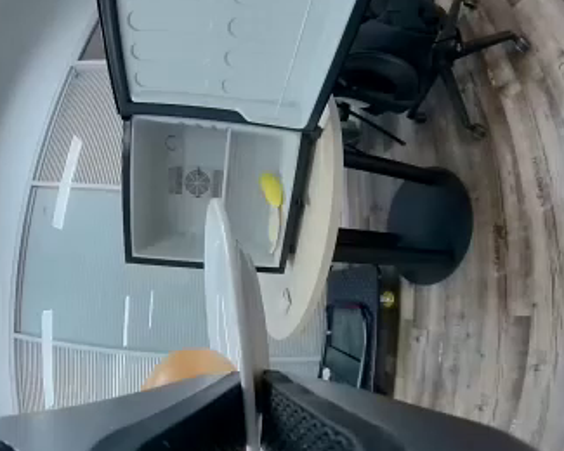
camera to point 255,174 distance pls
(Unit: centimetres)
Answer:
It's roughly 82.5 centimetres from the lens.
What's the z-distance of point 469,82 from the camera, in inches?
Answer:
I'd say 36.5 inches.
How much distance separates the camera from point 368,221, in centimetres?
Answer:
Roughly 158.2 centimetres.
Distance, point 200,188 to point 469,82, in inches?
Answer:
Around 45.9 inches, point to point.
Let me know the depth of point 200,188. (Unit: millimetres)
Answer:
Its depth is about 813 millimetres.
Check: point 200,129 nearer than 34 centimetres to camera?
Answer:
No
